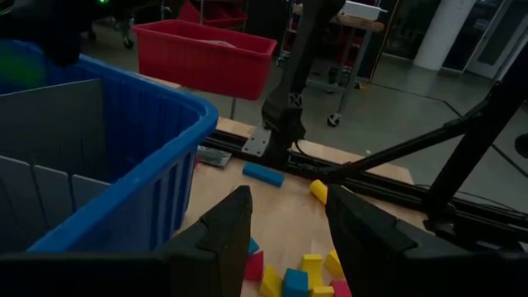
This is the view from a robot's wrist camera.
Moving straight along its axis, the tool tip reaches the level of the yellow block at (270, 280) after 188mm.
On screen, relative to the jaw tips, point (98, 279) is lower.
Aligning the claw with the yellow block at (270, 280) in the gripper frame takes 5mm to the left and 238mm down.
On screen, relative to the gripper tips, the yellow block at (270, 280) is lower.
